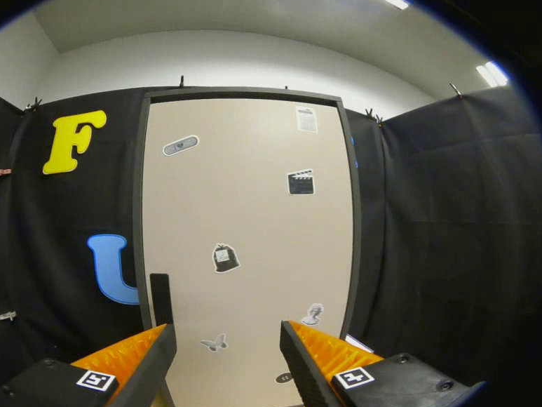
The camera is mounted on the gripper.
[INFO] the dark vertical handle at pixel 160,298-to-pixel 383,163 depth gap: 82.2 cm.
[INFO] pixel 217,135 distance from the shoe cabinet at pixel 245,247: 20.6 cm.
[INFO] farthest of pixel 135,238 and pixel 415,277: Pixel 415,277.
[INFO] line length the dark vertical handle at pixel 160,298 to pixel 383,163: 121.0 cm.
